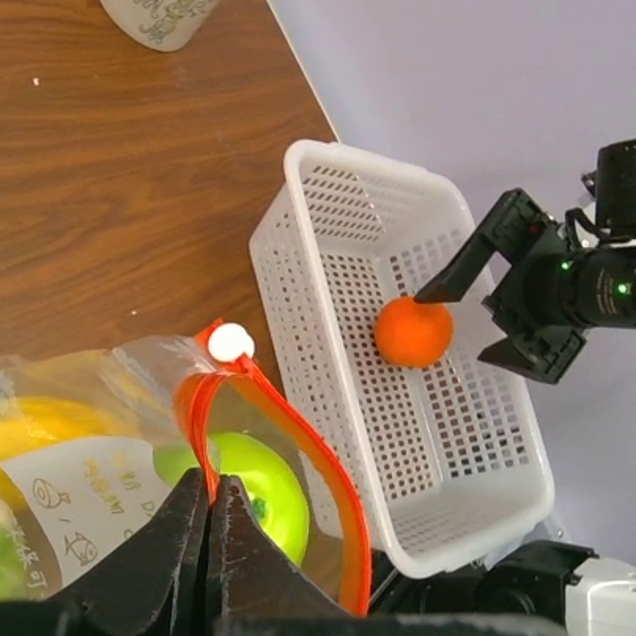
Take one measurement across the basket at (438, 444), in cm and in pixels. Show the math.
True size ≈ 35.3 cm
Opposite edges: (327, 144), (462, 565)
Size in the image = sqrt((462 - 327)^2 + (565 - 144)^2) = 442 px
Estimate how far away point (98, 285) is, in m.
0.455
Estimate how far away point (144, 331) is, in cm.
47.0
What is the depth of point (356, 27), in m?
0.711
